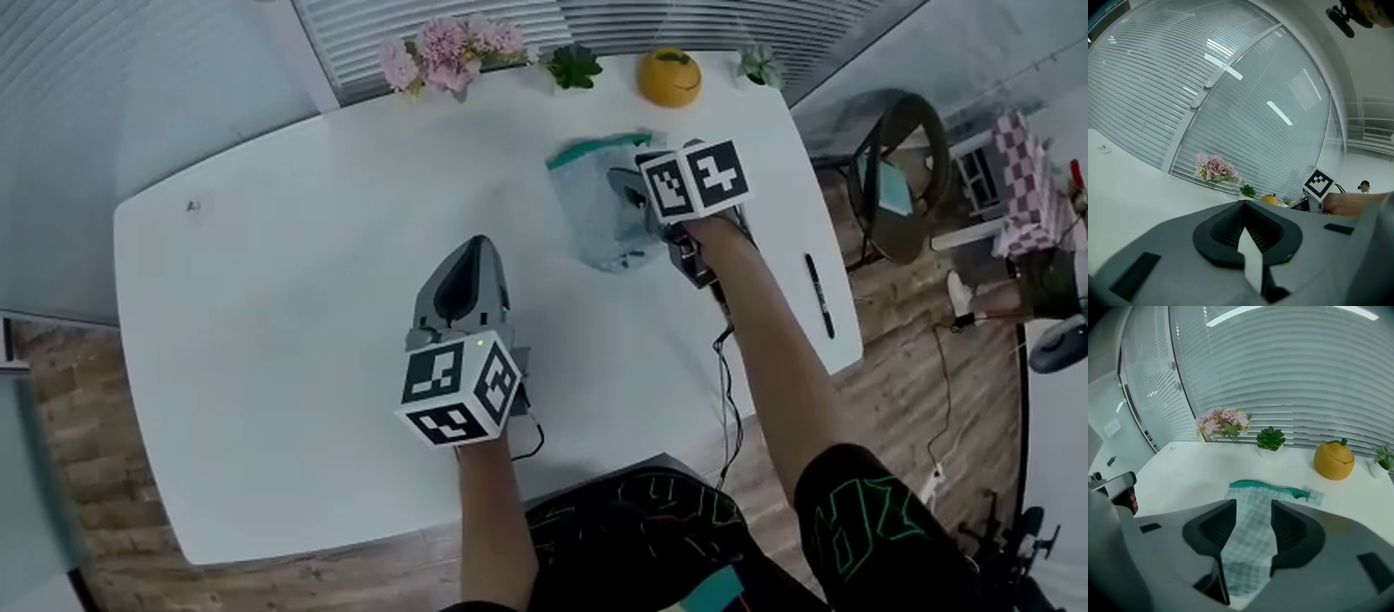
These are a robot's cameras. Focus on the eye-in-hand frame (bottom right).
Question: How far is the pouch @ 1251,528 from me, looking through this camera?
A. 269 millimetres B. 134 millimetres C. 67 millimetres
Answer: B. 134 millimetres

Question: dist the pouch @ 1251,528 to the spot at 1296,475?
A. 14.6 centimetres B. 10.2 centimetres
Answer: A. 14.6 centimetres

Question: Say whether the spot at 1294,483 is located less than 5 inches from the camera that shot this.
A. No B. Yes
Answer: A. No

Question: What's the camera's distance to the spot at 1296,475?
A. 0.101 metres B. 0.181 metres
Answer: B. 0.181 metres

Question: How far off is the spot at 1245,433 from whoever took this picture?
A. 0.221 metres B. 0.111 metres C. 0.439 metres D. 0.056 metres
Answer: A. 0.221 metres

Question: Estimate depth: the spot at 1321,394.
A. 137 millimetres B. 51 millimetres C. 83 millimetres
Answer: A. 137 millimetres

